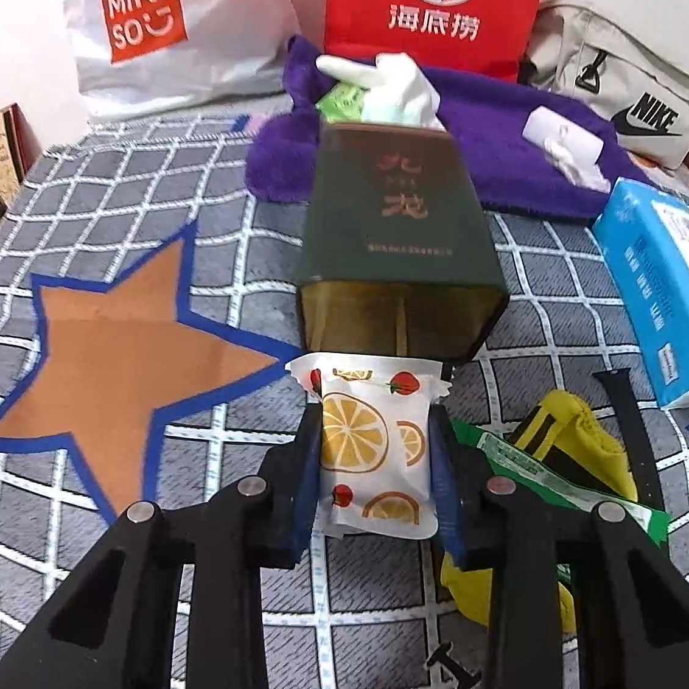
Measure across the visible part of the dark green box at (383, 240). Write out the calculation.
Physical span ≈ 7.4 cm
Edge pixels: (304, 234), (494, 249)
Span in pixels = √((494 - 304)² + (249 - 234)²) = 191 px
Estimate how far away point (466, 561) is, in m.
0.064
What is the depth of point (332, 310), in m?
0.140
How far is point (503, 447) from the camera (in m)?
0.148
